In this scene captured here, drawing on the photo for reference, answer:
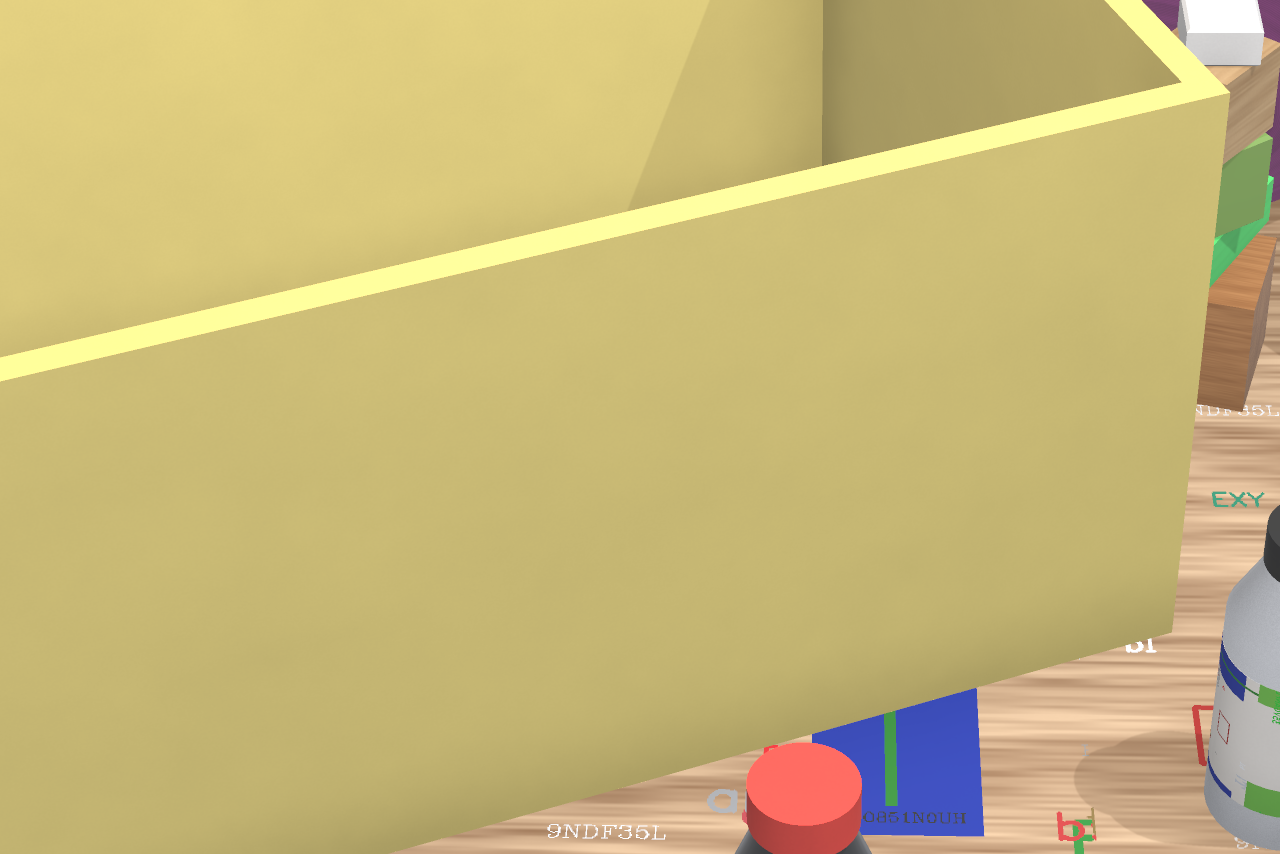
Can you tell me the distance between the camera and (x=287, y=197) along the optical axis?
116.0 centimetres

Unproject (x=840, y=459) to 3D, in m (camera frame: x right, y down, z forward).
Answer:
(0.062, 0.010, 0.936)

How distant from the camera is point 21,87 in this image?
109.2 centimetres

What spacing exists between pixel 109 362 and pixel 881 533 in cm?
26.8

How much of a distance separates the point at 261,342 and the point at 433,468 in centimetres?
7.5

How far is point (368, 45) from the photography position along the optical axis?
113.2cm

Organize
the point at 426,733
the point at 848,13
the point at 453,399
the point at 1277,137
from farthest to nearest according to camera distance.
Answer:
1. the point at 1277,137
2. the point at 848,13
3. the point at 426,733
4. the point at 453,399

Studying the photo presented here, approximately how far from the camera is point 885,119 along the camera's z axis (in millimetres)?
1157

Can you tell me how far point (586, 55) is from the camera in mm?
1169

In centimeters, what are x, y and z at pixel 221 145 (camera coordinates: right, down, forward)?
(-15.8, -10.6, 113.6)

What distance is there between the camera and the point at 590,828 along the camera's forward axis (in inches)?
38.47

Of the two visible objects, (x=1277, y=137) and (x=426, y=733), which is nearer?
(x=426, y=733)

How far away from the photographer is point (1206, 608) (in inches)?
41.30

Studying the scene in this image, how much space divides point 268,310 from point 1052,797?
1.046ft

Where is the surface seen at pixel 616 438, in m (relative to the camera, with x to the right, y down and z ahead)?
(-0.007, 0.003, 0.899)

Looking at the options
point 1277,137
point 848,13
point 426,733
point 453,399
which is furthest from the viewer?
point 1277,137

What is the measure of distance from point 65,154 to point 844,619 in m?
0.350

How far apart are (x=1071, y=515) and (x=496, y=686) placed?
0.651ft

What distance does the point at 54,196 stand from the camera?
3.687 ft

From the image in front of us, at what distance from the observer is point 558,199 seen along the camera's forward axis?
1205 millimetres

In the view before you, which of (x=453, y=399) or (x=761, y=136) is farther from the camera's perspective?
(x=761, y=136)

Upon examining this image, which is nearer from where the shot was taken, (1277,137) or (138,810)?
(138,810)

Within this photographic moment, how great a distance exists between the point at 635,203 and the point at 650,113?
1.65 inches
